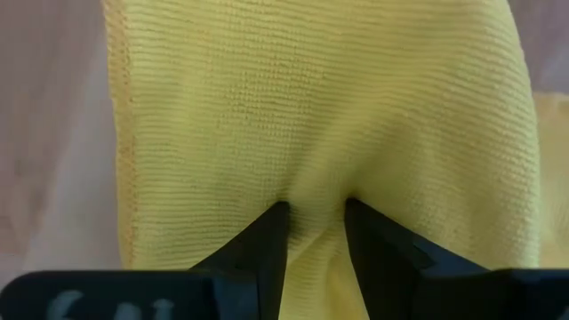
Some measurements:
Prompt: In the wrist cam, what up/down offset separates the end effector's pointing axis from the cloth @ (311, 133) (cm)?
Response: 3.1 cm up

Prompt: sideways move needed to align with the cloth (cm)?
Response: 0.2 cm left

